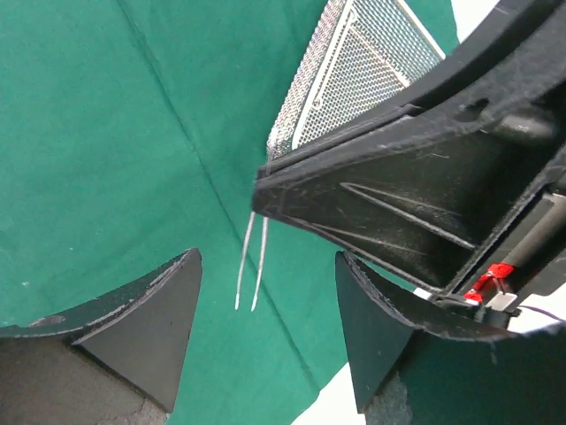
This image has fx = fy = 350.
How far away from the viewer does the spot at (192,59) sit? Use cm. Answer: Roughly 34.0cm
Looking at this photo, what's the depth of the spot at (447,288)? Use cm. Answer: Roughly 12.7cm
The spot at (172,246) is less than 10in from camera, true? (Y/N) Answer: N
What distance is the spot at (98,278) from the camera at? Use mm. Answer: Roughly 308mm
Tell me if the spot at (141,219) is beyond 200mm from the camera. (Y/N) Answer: Y
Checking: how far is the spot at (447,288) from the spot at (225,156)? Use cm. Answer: Roughly 28.2cm
